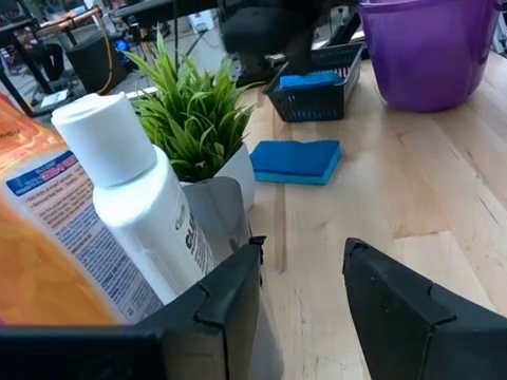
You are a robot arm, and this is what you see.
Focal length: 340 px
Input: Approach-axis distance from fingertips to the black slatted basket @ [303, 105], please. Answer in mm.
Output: 366
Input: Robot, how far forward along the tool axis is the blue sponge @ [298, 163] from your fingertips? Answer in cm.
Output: 26.1
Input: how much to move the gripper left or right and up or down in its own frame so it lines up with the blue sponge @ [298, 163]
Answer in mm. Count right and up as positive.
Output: [17, -39]
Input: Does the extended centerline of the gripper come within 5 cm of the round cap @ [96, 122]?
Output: no
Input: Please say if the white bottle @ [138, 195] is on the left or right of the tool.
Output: left
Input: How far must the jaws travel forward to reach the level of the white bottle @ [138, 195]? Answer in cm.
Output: 1.8
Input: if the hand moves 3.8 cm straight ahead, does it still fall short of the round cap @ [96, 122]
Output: no
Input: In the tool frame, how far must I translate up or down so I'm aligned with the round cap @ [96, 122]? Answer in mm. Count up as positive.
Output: 39
